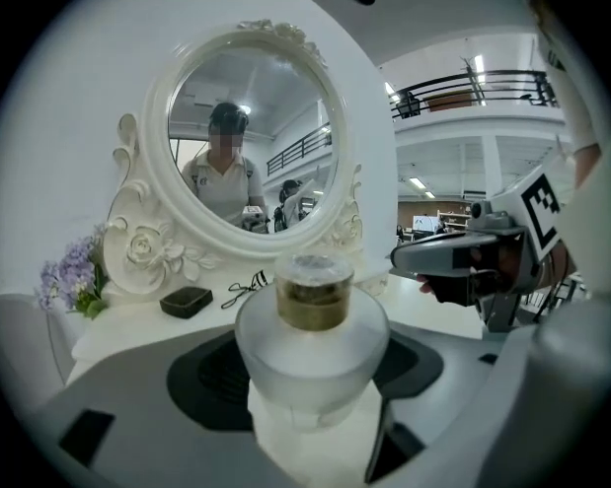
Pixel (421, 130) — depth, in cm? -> 168.0cm.
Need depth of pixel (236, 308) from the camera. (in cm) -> 20.3cm.
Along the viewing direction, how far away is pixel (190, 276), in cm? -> 22.4cm.
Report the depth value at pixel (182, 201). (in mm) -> 193mm.
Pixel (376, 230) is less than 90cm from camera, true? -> Yep.
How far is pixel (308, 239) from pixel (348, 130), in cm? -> 37.8cm.
